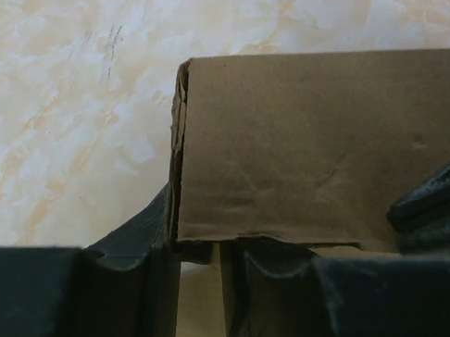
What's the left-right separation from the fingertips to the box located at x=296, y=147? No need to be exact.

Just about 2 centimetres right.

